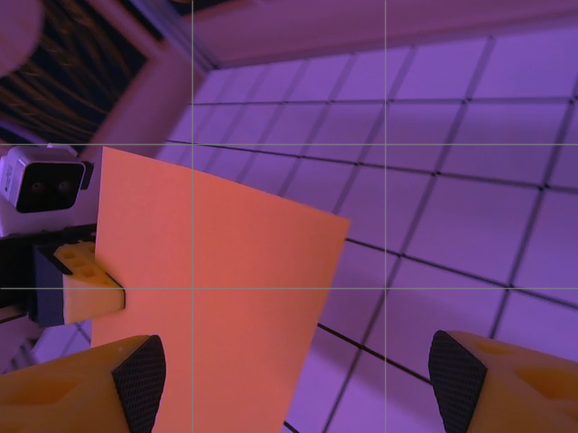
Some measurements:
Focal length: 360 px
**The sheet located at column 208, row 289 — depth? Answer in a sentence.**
In camera coordinates, the sheet located at column 208, row 289 has a depth of 18.3 cm.

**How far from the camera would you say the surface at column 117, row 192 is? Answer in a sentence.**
Relative to the camera, the surface at column 117, row 192 sits at a depth of 23.1 cm.

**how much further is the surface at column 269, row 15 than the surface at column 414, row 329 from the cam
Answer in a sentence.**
The range offset of the surface at column 269, row 15 beyond the surface at column 414, row 329 is 31.0 cm.

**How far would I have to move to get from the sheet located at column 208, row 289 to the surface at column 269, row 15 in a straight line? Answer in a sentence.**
distance from the sheet located at column 208, row 289 to the surface at column 269, row 15 is roughly 60.5 cm

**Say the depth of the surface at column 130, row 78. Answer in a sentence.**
The camera depth at the surface at column 130, row 78 is 75.9 cm.

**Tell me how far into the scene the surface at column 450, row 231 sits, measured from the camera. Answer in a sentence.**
The surface at column 450, row 231 lies at roughly 34.9 cm from the camera.

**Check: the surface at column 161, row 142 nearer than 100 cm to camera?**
Yes.

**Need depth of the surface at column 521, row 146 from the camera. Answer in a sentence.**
The depth of the surface at column 521, row 146 is 34.9 cm.

